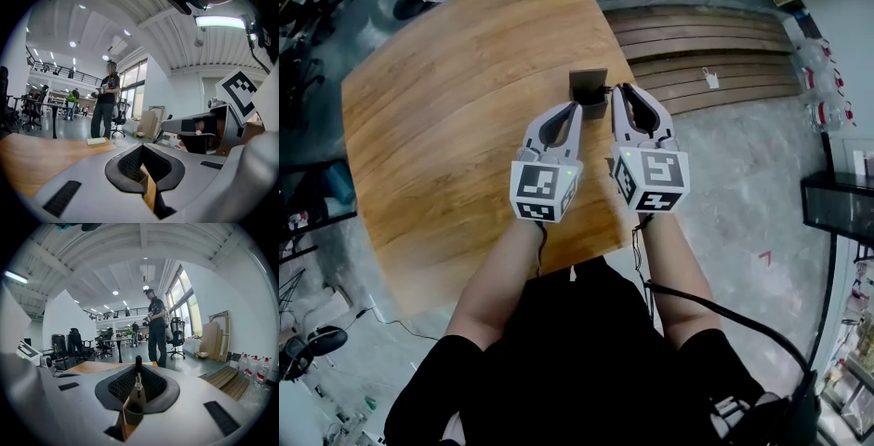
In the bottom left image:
Prompt: Distance to the office chair at <177, 331> exceeds distance to the standing person at <156, 327> by how much? Answer in a sentence.
Response: The office chair at <177, 331> is farther by 1.5 feet.

Prompt: Depth reading at the surface at <123, 313>? Tell me briefly.
Response: 21.7 feet, roughly.

Prompt: From where this photo was taken, how far away is the surface at <139, 293>? Tell me briefly.
Response: Looks like 18.9 feet.

Prompt: whether the surface at <118, 292> is farther from the viewer than the surface at <127, 278>
Response: Yes

Prompt: Who is nearer to the camera, the surface at <101, 309> or the surface at <104, 346>? Answer in a sentence.
Response: It's the surface at <104, 346>.

Prompt: How far away from the viewer does the surface at <193, 305> sit? Answer in a sentence.
Response: The depth is 8.2 feet.

